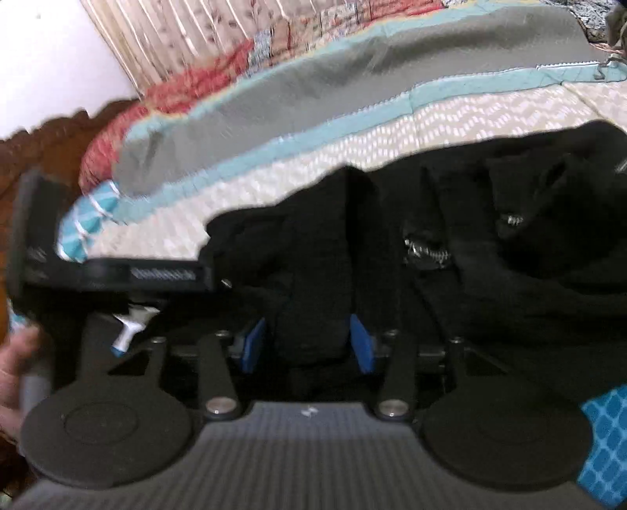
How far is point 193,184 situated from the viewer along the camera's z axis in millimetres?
581

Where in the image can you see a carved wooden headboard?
(42, 137)

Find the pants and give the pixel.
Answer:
(489, 243)

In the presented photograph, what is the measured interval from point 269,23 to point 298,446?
1443mm

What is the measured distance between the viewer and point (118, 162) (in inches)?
31.70

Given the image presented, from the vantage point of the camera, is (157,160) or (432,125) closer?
(432,125)

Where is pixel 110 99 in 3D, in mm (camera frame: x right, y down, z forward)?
(-1046, -809, 1145)

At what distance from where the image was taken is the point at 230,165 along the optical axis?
0.551m

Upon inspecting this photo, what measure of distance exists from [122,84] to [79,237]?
1.104 metres

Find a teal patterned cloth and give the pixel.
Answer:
(604, 439)

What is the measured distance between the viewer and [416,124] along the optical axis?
32.8 cm

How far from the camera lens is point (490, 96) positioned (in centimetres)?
29.8

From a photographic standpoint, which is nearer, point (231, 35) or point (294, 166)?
point (294, 166)

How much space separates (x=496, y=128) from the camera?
0.248 metres

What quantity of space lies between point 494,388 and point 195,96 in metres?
1.156

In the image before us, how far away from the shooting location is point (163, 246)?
1.423 ft

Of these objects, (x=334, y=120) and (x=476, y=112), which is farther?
(x=334, y=120)

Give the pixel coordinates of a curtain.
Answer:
[188,35]

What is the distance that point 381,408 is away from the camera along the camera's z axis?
5.6 centimetres

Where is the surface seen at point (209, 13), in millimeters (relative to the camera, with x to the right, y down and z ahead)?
(-460, -1115, 979)

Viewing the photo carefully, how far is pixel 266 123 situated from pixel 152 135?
44.9cm
